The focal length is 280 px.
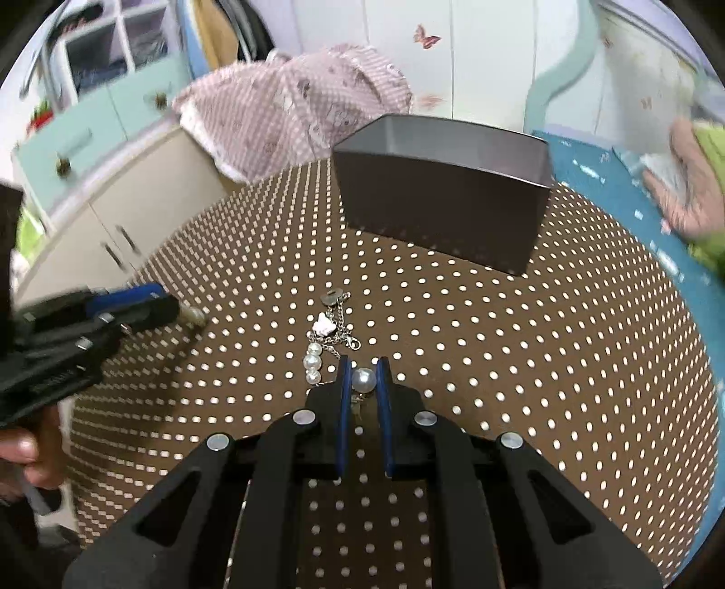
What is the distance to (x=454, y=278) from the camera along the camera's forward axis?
0.17 metres

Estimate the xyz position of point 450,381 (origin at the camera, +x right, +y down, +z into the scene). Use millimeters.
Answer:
(44, 44, 132)

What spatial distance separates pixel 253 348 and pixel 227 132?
869 millimetres

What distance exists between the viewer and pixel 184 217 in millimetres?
816

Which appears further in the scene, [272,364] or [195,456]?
[272,364]

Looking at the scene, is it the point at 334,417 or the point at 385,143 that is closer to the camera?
the point at 334,417

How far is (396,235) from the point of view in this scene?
20.0 cm

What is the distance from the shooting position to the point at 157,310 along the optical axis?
0.13m

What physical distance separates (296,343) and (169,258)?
191mm

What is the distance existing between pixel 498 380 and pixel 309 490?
10.8 cm

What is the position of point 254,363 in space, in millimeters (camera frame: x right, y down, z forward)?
(-63, 40, 153)

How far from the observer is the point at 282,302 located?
18.0 centimetres

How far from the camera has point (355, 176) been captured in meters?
0.18

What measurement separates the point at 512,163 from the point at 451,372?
17.7cm

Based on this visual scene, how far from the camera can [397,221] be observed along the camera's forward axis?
19.0 centimetres

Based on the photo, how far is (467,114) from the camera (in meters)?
1.12
